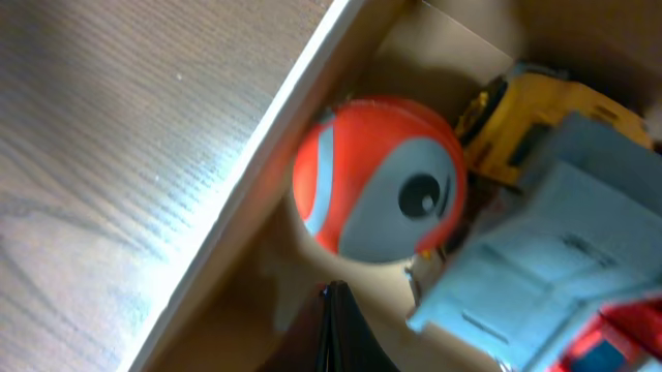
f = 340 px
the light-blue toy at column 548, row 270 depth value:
0.097 m
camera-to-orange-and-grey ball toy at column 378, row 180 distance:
0.095 m
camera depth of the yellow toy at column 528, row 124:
0.110 m
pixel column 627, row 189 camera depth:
0.087 m
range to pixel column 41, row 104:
0.181 m
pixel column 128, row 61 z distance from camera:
0.172 m
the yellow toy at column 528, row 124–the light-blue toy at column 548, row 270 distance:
0.046 m
